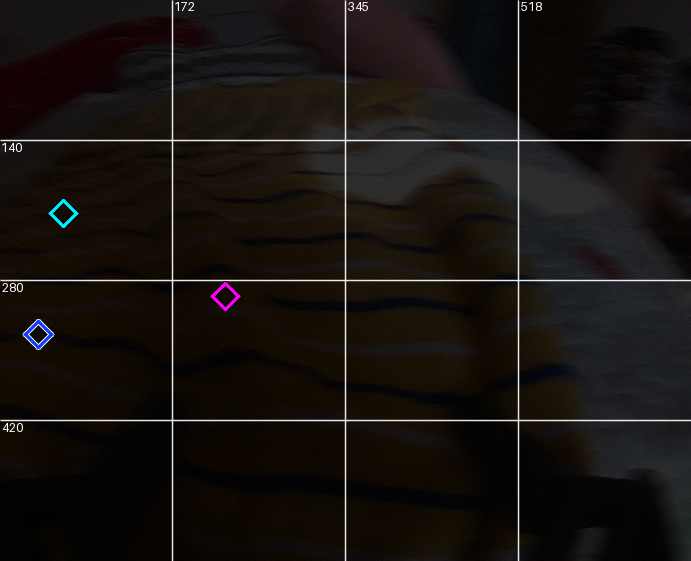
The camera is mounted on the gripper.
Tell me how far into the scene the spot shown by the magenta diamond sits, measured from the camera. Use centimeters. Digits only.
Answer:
11.9
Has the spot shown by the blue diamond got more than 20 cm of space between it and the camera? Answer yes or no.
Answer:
no
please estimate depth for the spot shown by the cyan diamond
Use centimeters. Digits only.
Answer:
17.8
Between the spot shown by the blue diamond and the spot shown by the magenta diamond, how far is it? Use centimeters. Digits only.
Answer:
8.8
